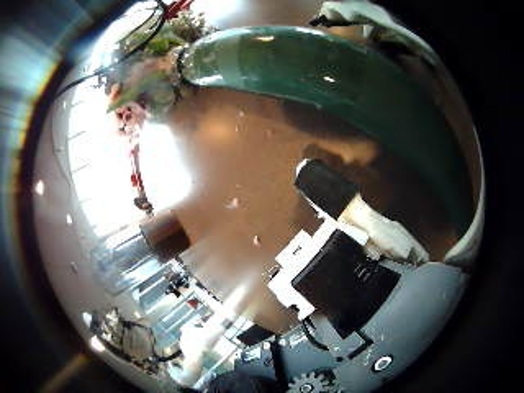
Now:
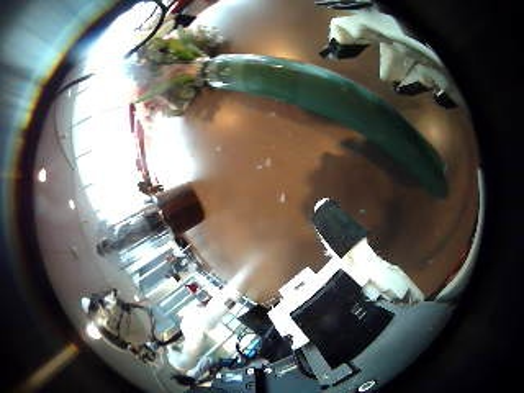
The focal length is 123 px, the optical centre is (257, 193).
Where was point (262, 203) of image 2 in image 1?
[238, 241]
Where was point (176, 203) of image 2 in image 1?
[160, 232]
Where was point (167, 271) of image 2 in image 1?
[167, 286]
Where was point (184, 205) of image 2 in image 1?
[168, 233]
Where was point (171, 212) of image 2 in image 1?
[156, 241]
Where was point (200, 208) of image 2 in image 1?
[185, 235]
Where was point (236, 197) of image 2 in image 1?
[214, 231]
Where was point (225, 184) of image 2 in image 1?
[202, 216]
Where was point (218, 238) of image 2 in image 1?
[206, 264]
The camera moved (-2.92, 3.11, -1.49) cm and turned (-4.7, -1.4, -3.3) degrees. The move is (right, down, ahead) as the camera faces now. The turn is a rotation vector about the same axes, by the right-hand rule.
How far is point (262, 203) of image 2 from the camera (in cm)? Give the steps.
Same point in image 1: (238, 241)
Lens distortion: small
Corrected for the turn = (238, 241) rotated by (4.7, 1.4, 3.3) degrees = (239, 229)
Shift in y = 229 − 203 = 26 px
Pixels from centre = 229 − 193 = 36 px
Depth = (focal length × move down − pixels from centre × move ahead) / shift = (123 × 3.11 − 36 × (-1.49)) / 26 = (382.53 − (-53.64)) / 26 = 436.17 / 26 = 16.8 cm
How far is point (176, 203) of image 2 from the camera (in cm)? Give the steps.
Same point in image 1: (160, 232)
Lens distortion: too large to triangulate
Depth ≈ 24.4 cm
